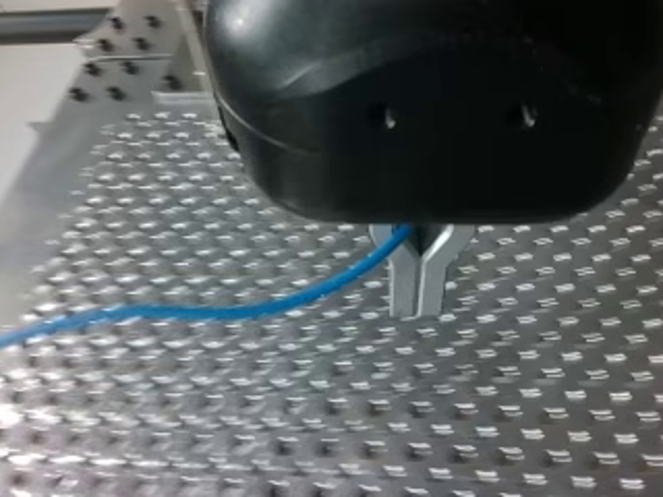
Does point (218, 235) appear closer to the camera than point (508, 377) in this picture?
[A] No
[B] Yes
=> A
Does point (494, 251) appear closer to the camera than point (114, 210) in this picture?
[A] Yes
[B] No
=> A
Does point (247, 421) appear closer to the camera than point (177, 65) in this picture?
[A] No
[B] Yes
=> B
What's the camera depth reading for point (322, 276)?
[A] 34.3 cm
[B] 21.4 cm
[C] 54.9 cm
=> A
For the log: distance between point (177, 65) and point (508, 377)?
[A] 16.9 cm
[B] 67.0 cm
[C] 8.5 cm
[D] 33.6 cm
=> D
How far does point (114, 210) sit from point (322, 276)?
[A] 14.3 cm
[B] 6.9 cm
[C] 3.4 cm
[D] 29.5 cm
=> A
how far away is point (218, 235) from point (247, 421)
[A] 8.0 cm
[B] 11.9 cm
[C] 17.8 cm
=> B
